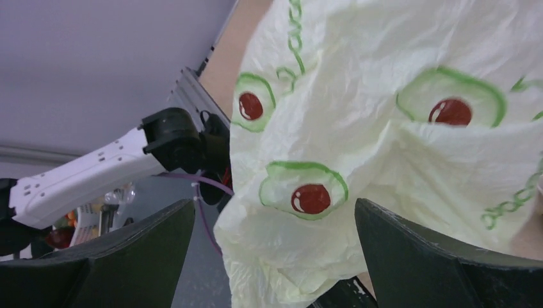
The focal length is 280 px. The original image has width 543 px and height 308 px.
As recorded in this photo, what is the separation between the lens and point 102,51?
21.96 inches

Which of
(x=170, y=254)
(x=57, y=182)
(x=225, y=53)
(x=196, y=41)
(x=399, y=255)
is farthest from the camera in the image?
(x=196, y=41)

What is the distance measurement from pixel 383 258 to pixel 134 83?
67.4 centimetres

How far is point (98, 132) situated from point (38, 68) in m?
0.179

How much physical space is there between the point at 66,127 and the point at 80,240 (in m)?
0.483

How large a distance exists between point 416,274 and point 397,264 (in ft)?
0.042

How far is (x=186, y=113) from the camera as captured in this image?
43.1 cm

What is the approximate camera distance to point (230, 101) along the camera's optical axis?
53.9 cm

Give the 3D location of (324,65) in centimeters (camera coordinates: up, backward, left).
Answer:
(4.9, -14.7, -2.5)

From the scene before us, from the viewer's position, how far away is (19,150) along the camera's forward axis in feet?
1.926

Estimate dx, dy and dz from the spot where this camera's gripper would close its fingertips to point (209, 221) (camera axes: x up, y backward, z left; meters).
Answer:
(-0.092, -0.374, 0.124)

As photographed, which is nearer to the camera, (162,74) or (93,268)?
(93,268)

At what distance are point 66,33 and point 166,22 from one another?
0.596ft

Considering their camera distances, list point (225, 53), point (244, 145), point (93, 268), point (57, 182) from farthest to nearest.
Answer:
point (225, 53), point (57, 182), point (244, 145), point (93, 268)

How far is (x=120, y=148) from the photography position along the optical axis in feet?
1.295

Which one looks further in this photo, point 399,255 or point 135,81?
point 135,81

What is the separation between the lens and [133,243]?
83mm

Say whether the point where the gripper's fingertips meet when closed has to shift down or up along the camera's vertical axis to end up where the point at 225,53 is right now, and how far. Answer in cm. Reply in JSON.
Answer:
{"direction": "up", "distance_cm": 24.3}

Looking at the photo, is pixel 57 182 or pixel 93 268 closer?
pixel 93 268

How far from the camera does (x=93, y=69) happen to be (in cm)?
56.9

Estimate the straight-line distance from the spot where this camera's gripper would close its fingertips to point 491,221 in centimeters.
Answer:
12.8

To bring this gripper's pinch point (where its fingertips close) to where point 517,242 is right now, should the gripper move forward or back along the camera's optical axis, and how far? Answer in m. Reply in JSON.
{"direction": "forward", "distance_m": 0.088}

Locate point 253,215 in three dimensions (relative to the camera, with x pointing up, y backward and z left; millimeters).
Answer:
(-36, -173, 14)

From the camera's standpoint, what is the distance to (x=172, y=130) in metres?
0.393

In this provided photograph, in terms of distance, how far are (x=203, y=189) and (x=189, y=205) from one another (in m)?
0.410

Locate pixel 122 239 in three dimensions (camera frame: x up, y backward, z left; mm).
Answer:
(-25, -84, 47)

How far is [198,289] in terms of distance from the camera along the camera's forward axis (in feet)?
1.677
